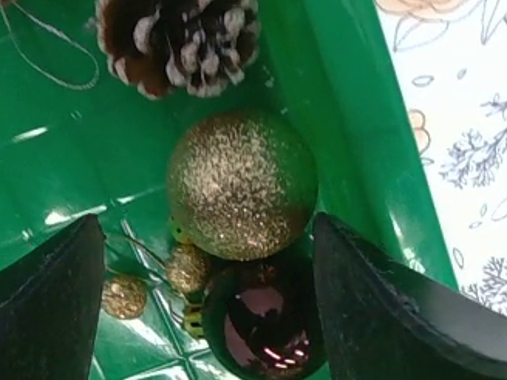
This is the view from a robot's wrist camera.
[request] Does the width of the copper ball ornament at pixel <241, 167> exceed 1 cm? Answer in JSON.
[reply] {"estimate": true}
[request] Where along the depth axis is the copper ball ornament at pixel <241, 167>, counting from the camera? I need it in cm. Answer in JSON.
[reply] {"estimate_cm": 13.6}
